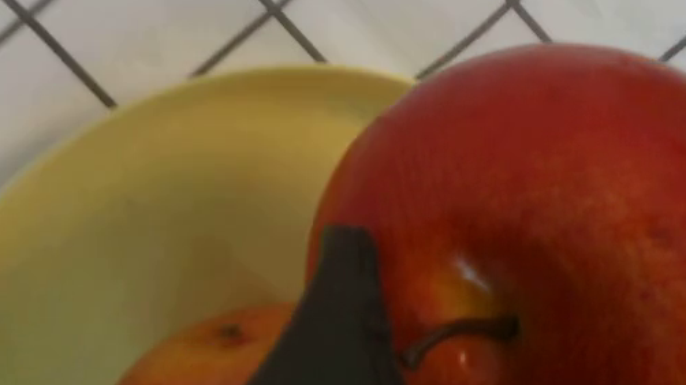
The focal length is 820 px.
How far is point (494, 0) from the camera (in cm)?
20.8
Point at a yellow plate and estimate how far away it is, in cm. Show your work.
Pixel: (167, 220)
Endpoints: (78, 138), (195, 320)
Span in pixels = √((195 - 78)² + (320 - 138)²) = 216 px
True span ≈ 5.6 cm
Depth = focal length × true span / span in pixels = 820 × 5.6 / 216 = 21.3 cm
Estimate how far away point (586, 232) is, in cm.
9.9
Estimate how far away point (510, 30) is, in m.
0.21
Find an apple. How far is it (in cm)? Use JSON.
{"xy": [543, 194], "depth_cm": 10.2}
